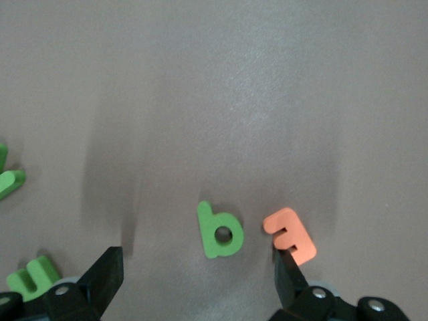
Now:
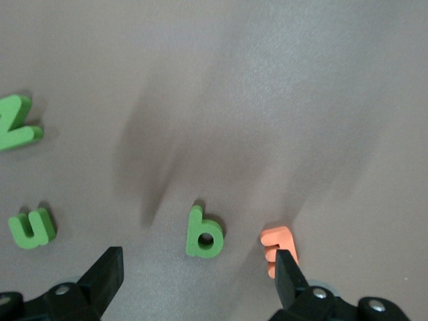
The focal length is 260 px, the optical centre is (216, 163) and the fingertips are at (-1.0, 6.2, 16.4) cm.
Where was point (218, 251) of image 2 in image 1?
[241, 243]
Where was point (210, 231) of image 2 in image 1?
[226, 223]
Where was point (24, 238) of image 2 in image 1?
[27, 294]
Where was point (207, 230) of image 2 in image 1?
[222, 223]
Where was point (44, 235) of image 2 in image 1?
[48, 283]
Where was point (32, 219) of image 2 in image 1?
[31, 270]
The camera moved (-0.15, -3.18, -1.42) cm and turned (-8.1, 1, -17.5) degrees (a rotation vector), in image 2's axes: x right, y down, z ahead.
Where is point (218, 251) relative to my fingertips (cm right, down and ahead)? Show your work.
Same point in image 1: (241, 243)
Lens distortion: small
Without the rotation = (241, 243) rotated by (8.1, -1, 17.5) degrees = (217, 208)
Disparity in y = 208 - 251 = -43 px
Pixels from centre = 208 - 163 = 45 px
Depth = (focal length * move down - pixels from centre * move ahead) / disparity = (260 * (-3.18) - 45 * (-1.42)) / (-43) = (-826.8 - (-63.9)) / (-43) = -762.9 / (-43) = 17.7 cm
Right of the camera = (x - centre x) * depth / focal length = (218 - 216) * 17.7 / 260 = 0.1 cm
Down from the camera = (y - centre y) * depth / focal length = (251 - 163) * 17.7 / 260 = 6.0 cm
From the fingertips = (right, down, depth) - fingertips = (0.1, 6.0, 17.7) - (-1.0, 6.2, 16.4) = (1.1, -0.2, 1.3) cm
Would the fingertips close on that exact spot? maybe
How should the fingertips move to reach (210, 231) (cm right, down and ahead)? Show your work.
Same point in image 1: (226, 223)
Lens distortion: small
Without the rotation = (226, 223) rotated by (8.1, -1, 17.5) degrees = (209, 185)
Disparity in y = 185 - 231 = -46 px
Pixels from centre = 185 - 163 = 22 px
Depth = (focal length * move down - pixels from centre * move ahead) / disparity = (260 * (-3.18) - 22 * (-1.42)) / (-46) = (-826.8 - (-31.24)) / (-46) = -795.56 / (-46) = 17.3 cm
Right of the camera = (x - centre x) * depth / focal length = (210 - 216) * 17.3 / 260 = -0.4 cm
Down from the camera = (y - centre y) * depth / focal length = (231 - 163) * 17.3 / 260 = 4.5 cm
From the fingertips = (right, down, depth) - fingertips = (-0.4, 4.5, 17.3) - (-1.0, 6.2, 16.4) = (0.6, -1.7, 0.9) cm
Would the fingertips close on that exact spot? maybe
